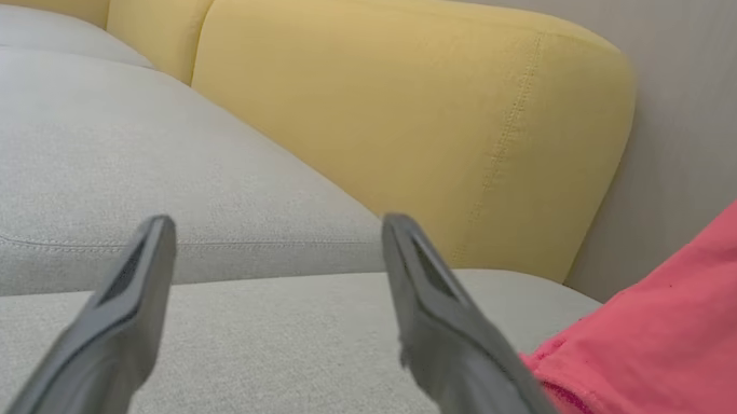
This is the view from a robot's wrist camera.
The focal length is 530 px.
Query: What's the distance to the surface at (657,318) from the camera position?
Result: Roughly 13.0 inches
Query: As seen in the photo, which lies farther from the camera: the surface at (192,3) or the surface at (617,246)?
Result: The surface at (192,3)
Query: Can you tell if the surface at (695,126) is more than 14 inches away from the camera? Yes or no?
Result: Yes
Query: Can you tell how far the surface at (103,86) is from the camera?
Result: Roughly 38.7 inches
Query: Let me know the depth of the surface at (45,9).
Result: Roughly 86.5 inches
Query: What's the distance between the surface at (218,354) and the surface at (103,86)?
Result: Roughly 34.3 inches
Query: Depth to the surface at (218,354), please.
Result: Roughly 12.2 inches
